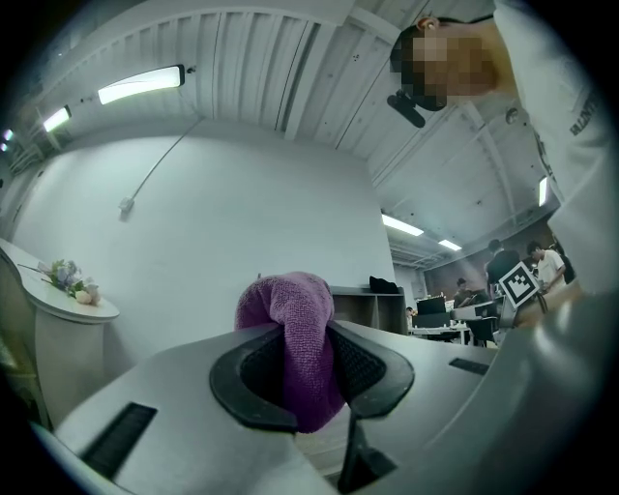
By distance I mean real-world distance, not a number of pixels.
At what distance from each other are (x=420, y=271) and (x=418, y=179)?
4.76 metres

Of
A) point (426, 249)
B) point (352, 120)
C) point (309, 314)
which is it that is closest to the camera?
point (309, 314)

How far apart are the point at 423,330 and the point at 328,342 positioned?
3.48m

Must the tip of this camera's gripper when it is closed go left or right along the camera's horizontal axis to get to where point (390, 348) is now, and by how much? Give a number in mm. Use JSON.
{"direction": "right", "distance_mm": 32}

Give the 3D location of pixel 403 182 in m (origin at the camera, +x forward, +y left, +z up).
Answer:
(1.770, -1.356, 0.934)

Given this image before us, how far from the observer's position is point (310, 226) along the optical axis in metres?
0.95

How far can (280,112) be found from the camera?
45.28 inches

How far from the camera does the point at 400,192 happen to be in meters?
1.95

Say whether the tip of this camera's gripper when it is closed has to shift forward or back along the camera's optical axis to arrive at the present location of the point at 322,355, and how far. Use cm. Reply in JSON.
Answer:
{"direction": "back", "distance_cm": 2.1}

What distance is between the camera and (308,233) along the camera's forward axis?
927 mm

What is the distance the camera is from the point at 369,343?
6.7 centimetres

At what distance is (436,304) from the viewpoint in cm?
216.9

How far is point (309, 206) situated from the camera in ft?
3.35

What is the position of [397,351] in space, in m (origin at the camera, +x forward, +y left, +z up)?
(0.053, -0.041, -0.049)

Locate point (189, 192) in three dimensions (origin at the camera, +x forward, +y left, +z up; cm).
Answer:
(75.9, 78.2, 35.6)

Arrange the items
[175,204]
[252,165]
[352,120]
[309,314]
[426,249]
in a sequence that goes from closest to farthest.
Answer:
[309,314]
[175,204]
[252,165]
[352,120]
[426,249]

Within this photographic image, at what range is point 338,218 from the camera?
1067 mm

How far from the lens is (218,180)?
86.4cm

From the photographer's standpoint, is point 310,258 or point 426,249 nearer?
point 310,258

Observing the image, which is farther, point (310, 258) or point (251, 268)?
point (310, 258)

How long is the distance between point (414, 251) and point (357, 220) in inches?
142.30

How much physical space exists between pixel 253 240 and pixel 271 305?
2.471 feet

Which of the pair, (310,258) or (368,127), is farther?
(368,127)

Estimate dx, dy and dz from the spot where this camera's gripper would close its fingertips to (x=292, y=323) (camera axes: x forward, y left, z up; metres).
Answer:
(-0.020, 0.019, 0.003)

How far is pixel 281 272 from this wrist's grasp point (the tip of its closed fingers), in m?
0.69

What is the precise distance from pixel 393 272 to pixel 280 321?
1181mm

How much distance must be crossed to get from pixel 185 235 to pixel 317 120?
157.3 centimetres
